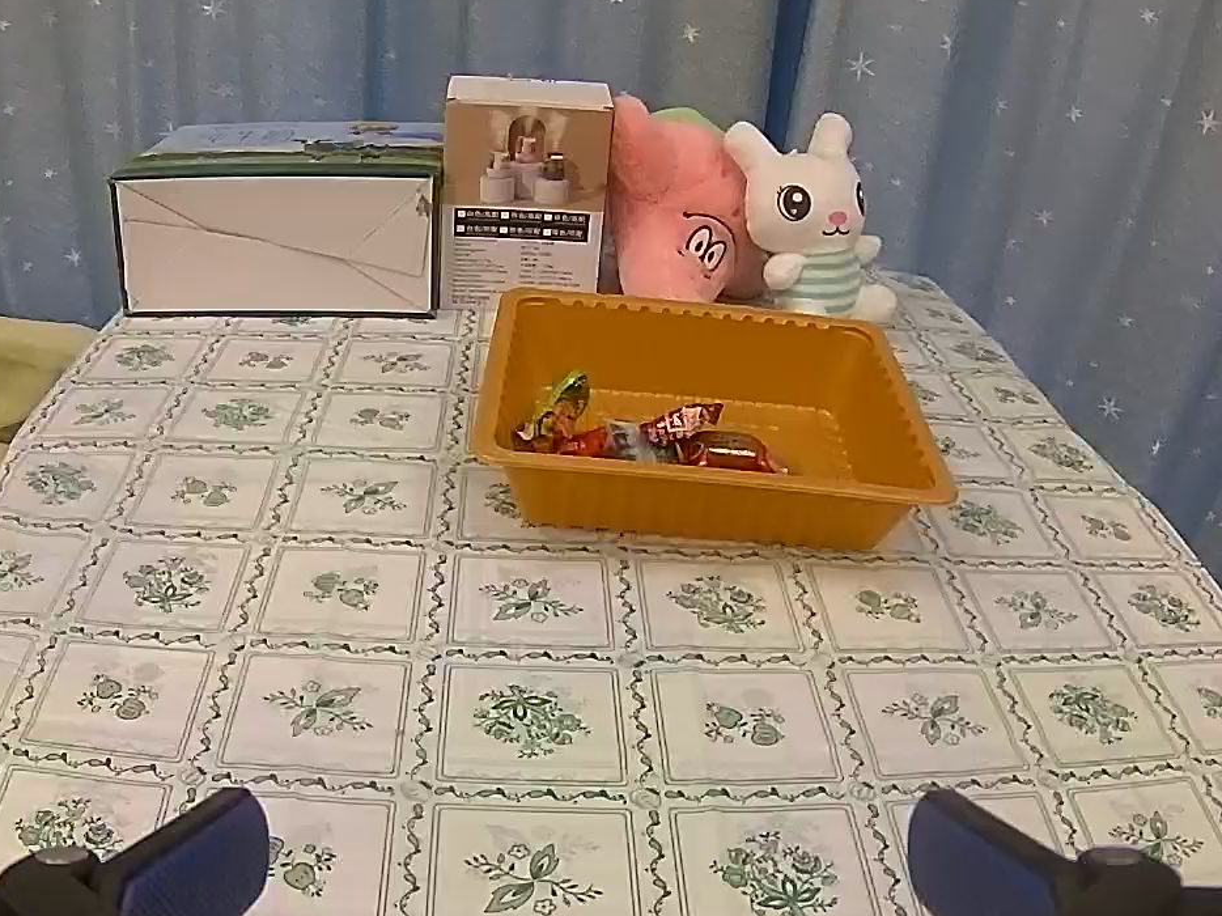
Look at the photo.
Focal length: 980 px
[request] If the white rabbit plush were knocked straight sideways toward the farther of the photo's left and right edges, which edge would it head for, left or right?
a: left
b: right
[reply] a: left
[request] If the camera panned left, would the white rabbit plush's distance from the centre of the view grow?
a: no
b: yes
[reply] b: yes
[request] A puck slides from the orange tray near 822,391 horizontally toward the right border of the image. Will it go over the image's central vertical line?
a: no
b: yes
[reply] a: no
